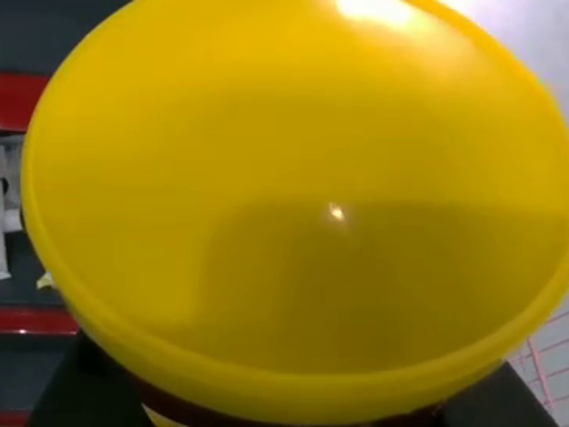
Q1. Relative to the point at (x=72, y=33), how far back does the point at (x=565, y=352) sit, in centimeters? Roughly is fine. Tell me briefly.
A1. Roughly 102 cm farther from the camera.

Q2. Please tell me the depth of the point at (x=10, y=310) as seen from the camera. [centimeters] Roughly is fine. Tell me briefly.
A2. Maybe 64 cm.

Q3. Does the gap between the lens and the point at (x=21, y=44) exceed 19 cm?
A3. yes

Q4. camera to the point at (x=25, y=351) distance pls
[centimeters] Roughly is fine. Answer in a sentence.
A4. The depth is 96 cm.

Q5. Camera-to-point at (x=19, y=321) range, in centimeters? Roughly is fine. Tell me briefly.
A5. Approximately 65 cm.

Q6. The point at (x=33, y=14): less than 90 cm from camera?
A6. yes

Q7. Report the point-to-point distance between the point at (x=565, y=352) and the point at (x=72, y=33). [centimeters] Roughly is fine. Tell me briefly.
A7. 142 cm

